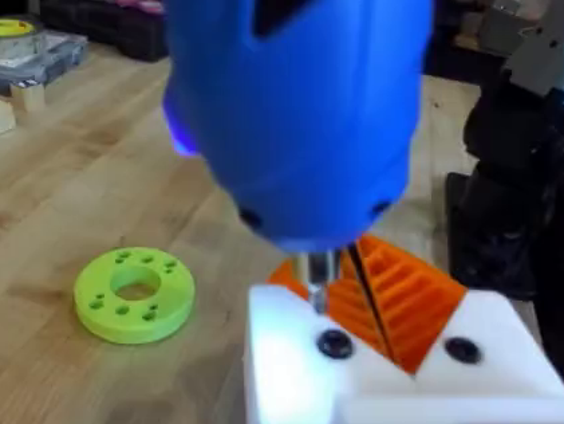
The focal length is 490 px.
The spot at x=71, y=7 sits 0.79 meters from the camera.
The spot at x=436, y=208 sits 0.56 meters from the camera.
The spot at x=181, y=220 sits 0.46 meters from the camera.
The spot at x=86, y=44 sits 0.75 meters from the camera.
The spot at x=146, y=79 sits 0.73 meters from the camera.
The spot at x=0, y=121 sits 0.53 meters from the camera.
